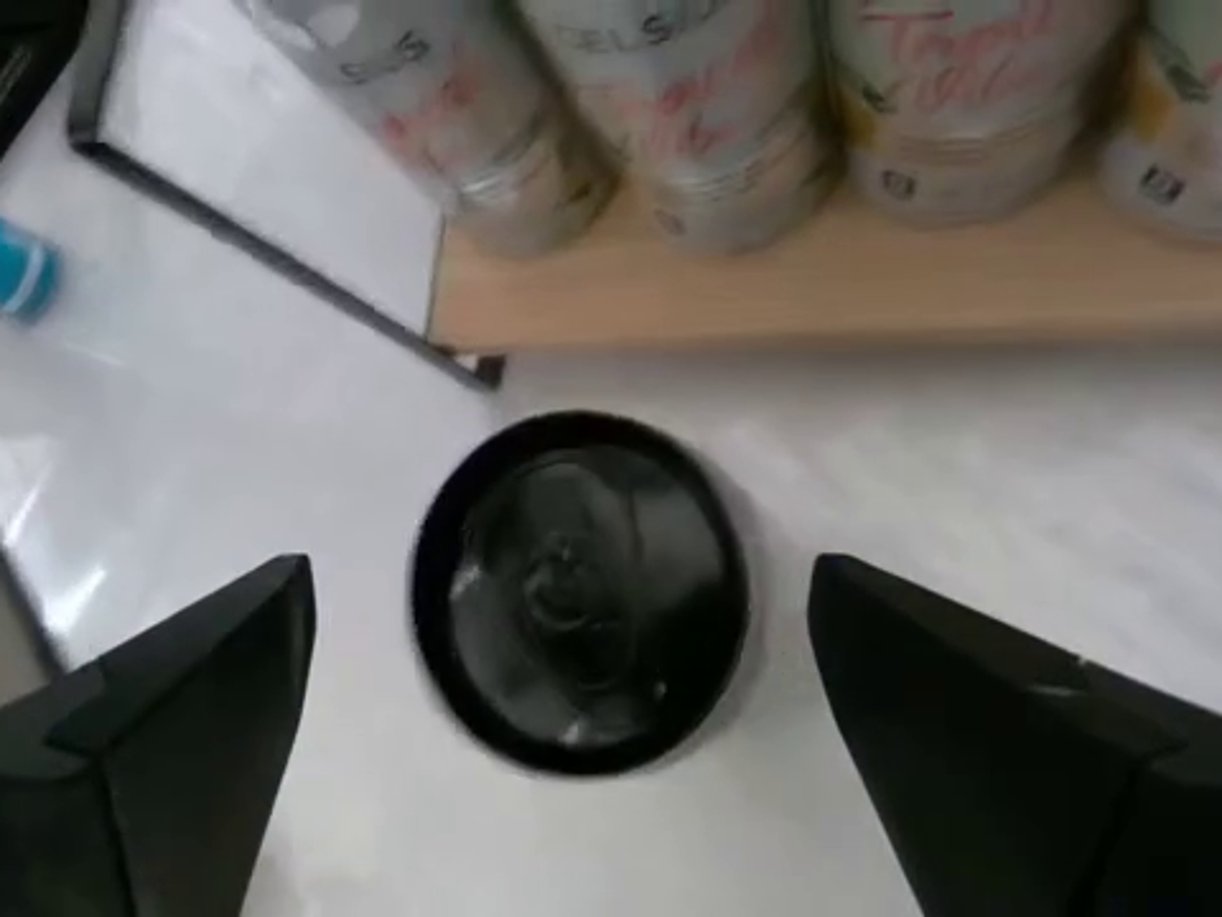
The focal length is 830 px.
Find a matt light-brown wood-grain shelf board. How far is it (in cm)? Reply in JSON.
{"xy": [1060, 276], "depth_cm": 20.4}
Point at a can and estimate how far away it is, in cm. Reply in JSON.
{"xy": [691, 72], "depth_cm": 16.3}
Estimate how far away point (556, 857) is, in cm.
26.3
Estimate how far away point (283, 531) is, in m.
0.341
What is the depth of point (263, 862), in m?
0.311
